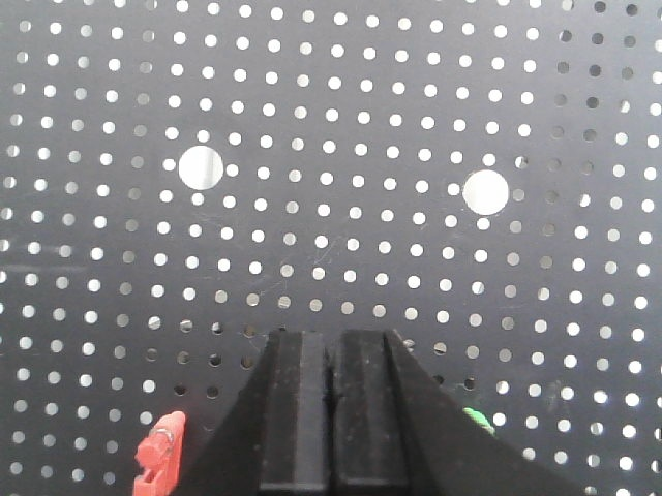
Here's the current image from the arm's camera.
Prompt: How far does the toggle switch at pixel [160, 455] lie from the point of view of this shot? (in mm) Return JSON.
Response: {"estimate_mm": 237}

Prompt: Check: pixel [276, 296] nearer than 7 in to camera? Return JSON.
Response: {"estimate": false}

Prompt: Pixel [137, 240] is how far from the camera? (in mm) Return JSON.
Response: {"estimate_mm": 263}

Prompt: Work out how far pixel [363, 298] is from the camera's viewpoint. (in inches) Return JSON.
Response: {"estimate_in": 10.1}

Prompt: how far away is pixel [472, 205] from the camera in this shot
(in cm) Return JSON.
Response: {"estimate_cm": 25.8}

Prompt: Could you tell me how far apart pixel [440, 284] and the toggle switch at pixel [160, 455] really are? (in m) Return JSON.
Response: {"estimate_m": 0.154}

